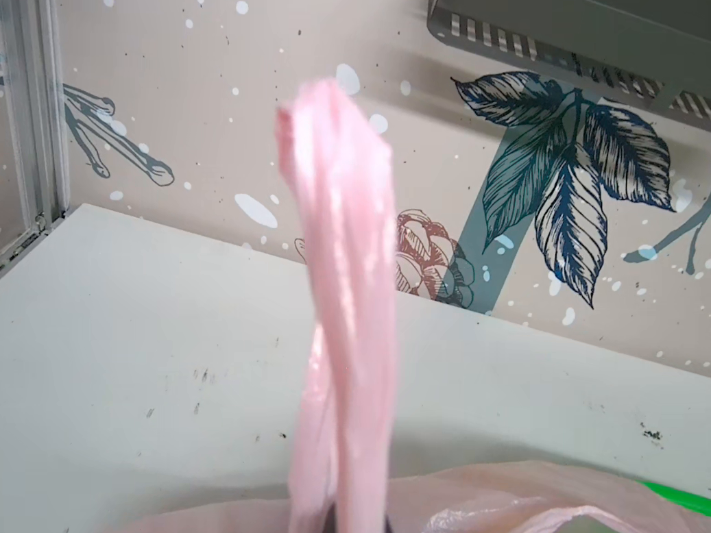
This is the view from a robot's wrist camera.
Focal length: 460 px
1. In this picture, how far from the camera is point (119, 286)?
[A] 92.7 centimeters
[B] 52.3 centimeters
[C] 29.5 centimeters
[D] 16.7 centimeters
B
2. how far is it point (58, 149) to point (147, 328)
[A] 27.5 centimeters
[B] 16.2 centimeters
A
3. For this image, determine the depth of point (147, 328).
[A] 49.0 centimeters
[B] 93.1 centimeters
A
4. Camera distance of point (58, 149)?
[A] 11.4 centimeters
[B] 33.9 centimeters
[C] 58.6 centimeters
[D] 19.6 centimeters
C
